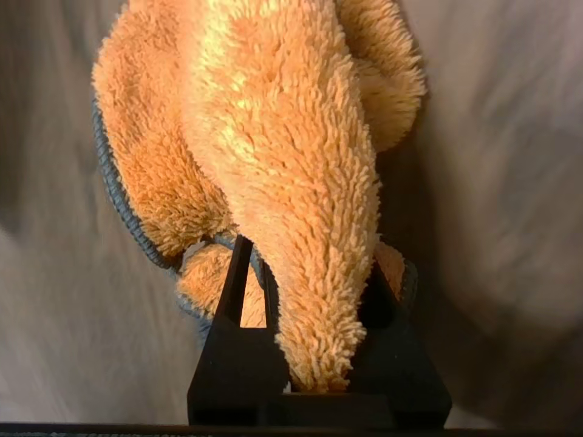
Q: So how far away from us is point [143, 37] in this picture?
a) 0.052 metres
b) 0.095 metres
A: b) 0.095 metres
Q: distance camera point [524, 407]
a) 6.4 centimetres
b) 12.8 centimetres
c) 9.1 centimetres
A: b) 12.8 centimetres
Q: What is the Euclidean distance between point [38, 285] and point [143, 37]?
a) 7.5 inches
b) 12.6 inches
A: b) 12.6 inches
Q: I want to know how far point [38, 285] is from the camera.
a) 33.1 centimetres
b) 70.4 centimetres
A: a) 33.1 centimetres
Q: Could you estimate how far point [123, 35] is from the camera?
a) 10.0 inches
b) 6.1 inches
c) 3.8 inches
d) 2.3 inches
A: c) 3.8 inches
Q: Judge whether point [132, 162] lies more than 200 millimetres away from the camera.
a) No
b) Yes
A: a) No
